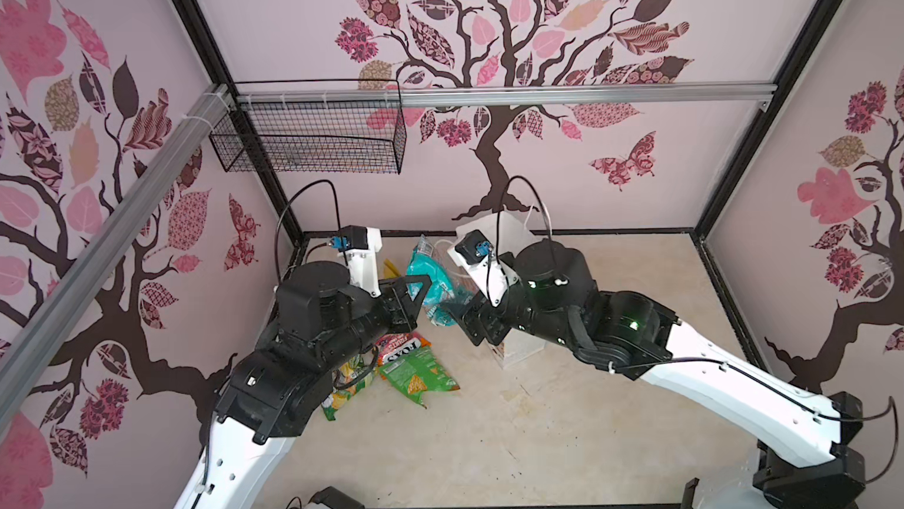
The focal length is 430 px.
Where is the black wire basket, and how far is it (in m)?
(347, 128), 1.092 m
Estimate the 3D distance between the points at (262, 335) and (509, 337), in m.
0.397
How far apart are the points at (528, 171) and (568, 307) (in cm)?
76.5
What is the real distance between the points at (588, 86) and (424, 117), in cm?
38.2
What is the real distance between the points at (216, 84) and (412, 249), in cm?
62.1
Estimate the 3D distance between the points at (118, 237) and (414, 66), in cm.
61.8
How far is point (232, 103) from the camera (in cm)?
91.9
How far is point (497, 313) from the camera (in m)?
0.537
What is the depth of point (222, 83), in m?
0.881
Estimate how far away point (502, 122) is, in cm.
102.8
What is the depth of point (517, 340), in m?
0.737
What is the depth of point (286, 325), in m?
0.429
